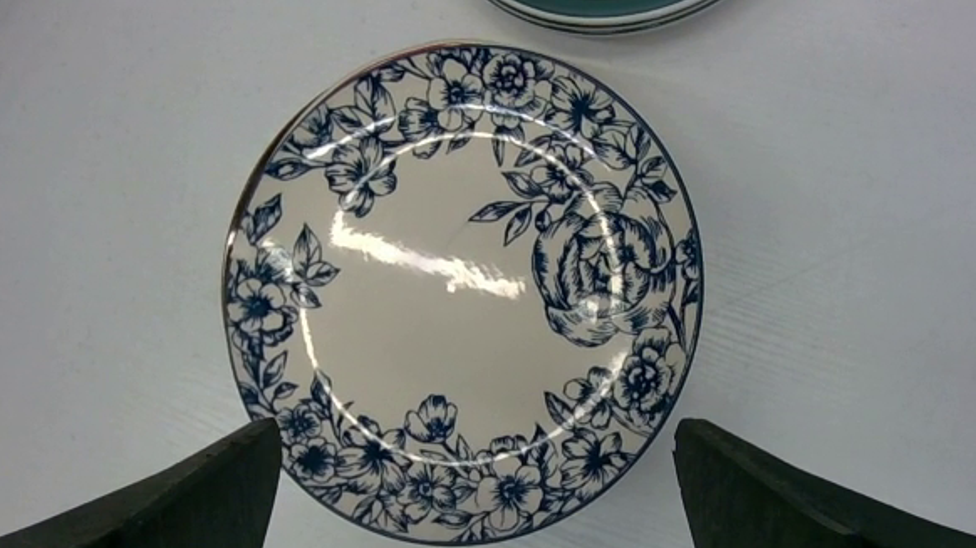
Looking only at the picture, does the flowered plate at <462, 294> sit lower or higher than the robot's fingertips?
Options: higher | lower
higher

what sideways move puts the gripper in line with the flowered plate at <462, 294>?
Left: 0.6 cm

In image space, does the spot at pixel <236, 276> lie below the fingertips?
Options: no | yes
no

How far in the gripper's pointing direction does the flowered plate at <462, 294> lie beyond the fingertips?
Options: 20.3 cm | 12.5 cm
12.5 cm

